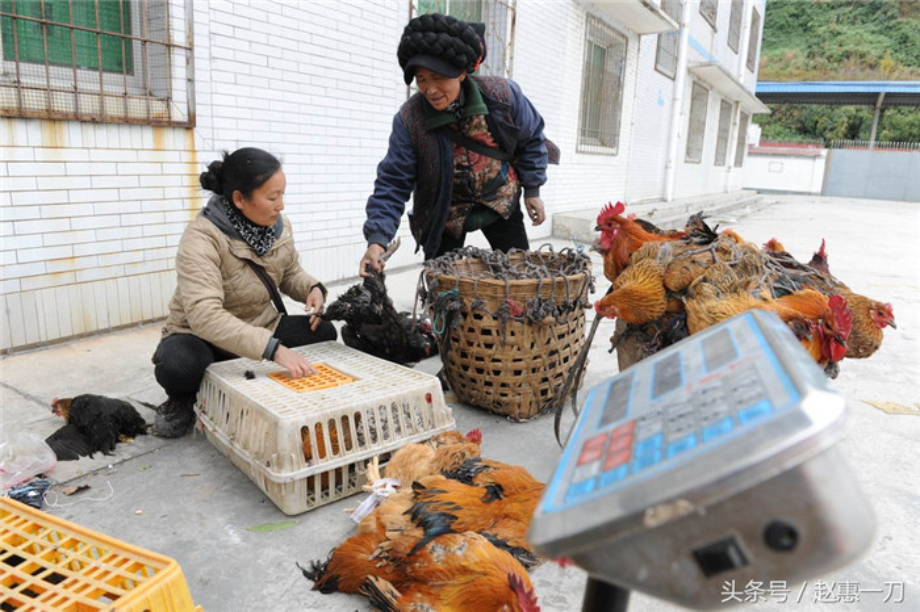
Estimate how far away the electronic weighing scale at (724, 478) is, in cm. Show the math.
Endpoints: (532, 546), (846, 404)
Real size ≈ 32.4 cm
Apparent size = √((846 − 532)² + (546 − 404)²) = 345 px
Focal length ≈ 610 px
Distance from the camera = focal length × real size / apparent size = 610 × 32.4 / 345 = 57.3 cm
